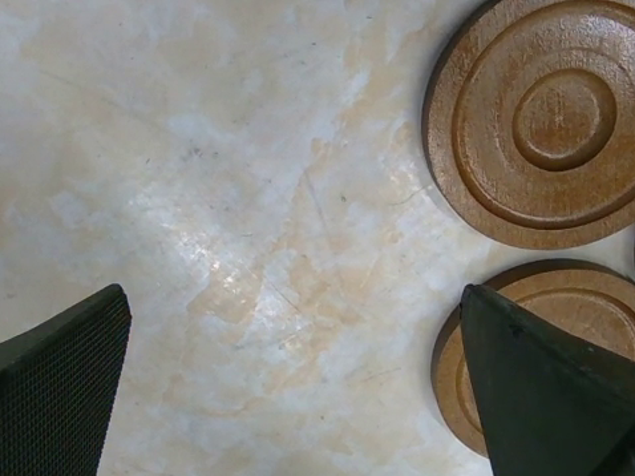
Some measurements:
Q: Euclidean distance, fingertips → the brown coaster at column 567, row 100 (centimeters)?
A: 15.0 cm.
